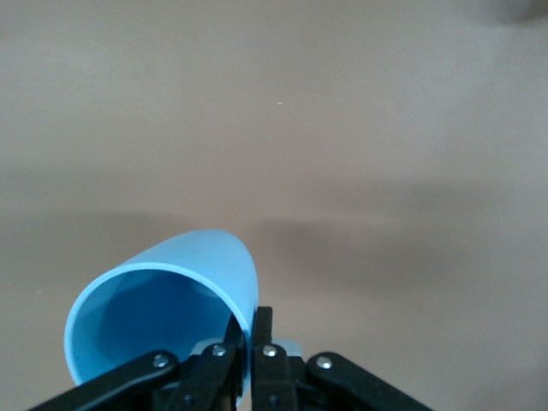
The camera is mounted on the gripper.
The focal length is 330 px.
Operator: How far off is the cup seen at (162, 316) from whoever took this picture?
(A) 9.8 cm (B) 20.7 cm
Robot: (B) 20.7 cm
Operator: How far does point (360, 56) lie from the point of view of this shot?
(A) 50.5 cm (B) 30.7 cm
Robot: (B) 30.7 cm
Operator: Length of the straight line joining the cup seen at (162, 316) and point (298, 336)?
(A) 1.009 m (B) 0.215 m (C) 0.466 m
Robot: (B) 0.215 m
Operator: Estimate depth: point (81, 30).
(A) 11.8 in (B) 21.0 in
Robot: (A) 11.8 in
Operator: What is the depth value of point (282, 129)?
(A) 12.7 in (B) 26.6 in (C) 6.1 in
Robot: (A) 12.7 in
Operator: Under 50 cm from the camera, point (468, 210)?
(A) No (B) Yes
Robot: (B) Yes
